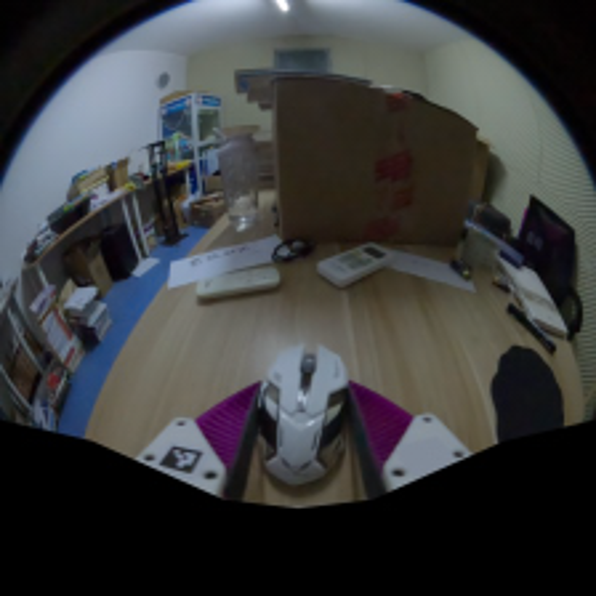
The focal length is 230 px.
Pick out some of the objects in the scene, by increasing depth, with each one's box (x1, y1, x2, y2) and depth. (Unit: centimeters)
- white remote control: [197, 266, 279, 301], 32.1 cm
- brown cardboard box: [271, 77, 476, 245], 33.0 cm
- white electronic device: [317, 242, 394, 287], 33.9 cm
- white paper sheet: [388, 250, 476, 293], 35.8 cm
- white paper sheet: [168, 234, 282, 287], 37.2 cm
- black cable: [271, 239, 314, 263], 39.4 cm
- clear glass vase: [218, 133, 258, 231], 39.5 cm
- brown cardboard box: [192, 194, 226, 229], 234.2 cm

